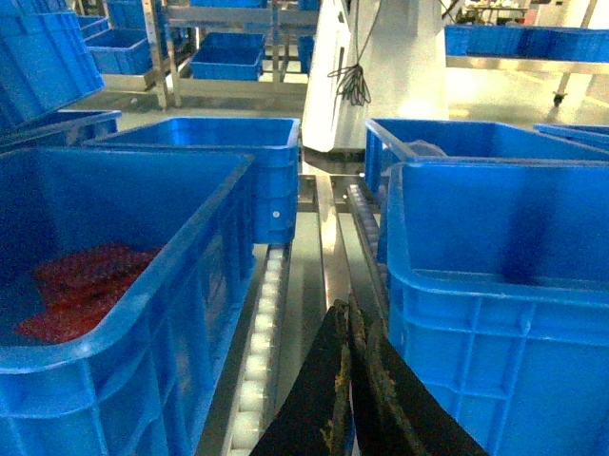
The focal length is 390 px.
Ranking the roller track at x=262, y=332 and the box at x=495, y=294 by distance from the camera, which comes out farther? the roller track
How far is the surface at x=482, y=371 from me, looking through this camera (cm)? 23.4 cm
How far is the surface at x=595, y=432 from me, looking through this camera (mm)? 241 mm
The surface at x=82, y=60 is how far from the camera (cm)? 83.0 cm
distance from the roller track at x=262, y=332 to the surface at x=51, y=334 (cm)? 20.9 cm
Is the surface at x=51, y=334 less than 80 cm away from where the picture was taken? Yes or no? yes
